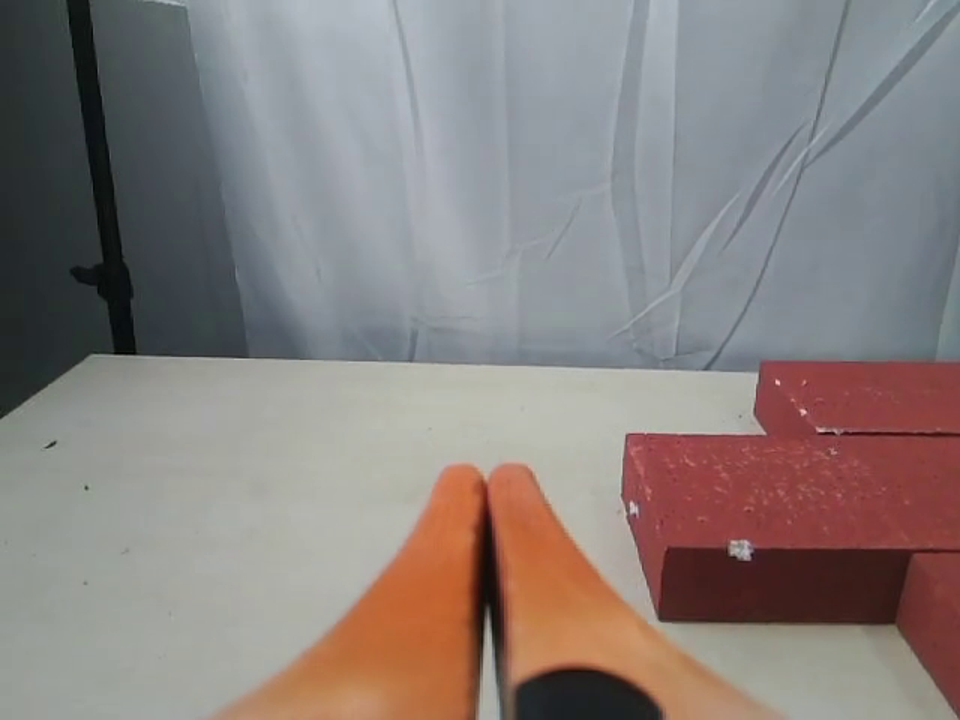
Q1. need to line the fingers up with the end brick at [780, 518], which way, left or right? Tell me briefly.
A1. I'd say right.

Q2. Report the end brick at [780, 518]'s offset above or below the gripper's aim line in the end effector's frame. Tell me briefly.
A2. Move the gripper 16.9 cm down.

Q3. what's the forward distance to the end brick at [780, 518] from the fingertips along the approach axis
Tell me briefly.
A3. 24.4 cm or so.

